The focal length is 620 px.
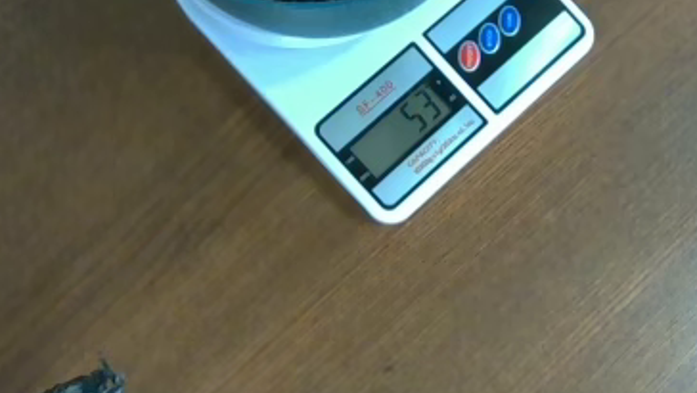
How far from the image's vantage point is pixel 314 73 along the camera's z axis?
31.5cm

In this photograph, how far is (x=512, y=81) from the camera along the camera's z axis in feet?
1.020

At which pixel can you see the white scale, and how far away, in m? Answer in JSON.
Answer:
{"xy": [439, 92], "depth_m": 0.311}

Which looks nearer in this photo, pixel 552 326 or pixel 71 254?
pixel 552 326

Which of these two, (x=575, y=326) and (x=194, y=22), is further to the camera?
(x=194, y=22)

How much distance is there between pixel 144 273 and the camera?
324 millimetres

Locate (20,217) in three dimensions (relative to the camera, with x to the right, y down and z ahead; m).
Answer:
(-0.166, 0.011, 0.337)

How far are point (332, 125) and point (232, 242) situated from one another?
0.078m

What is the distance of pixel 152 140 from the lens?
33.9 cm

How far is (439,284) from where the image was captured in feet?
1.011

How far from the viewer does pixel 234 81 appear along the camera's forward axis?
0.342m

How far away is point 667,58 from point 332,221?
0.202 m

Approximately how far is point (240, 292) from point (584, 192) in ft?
0.598

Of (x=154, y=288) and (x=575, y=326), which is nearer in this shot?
(x=575, y=326)

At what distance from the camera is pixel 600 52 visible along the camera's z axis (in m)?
0.326

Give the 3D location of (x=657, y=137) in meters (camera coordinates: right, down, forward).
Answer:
(0.164, -0.032, 0.314)

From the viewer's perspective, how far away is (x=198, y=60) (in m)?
0.347

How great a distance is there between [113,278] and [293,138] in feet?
0.372
